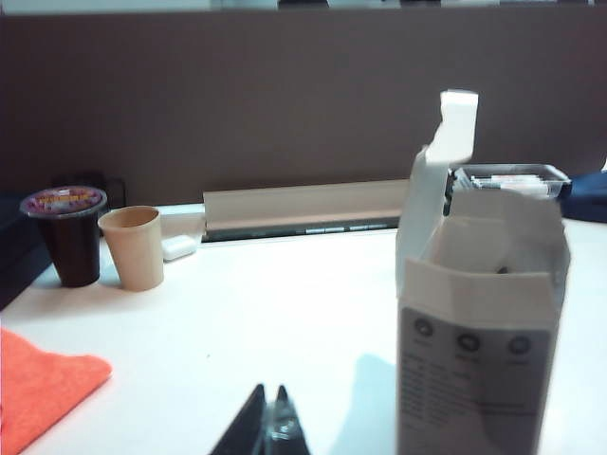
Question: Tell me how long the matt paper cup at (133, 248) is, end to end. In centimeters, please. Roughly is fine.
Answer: 11 cm.

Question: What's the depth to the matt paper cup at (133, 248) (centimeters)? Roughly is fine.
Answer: 54 cm.

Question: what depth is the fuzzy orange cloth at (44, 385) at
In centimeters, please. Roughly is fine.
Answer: 39 cm.

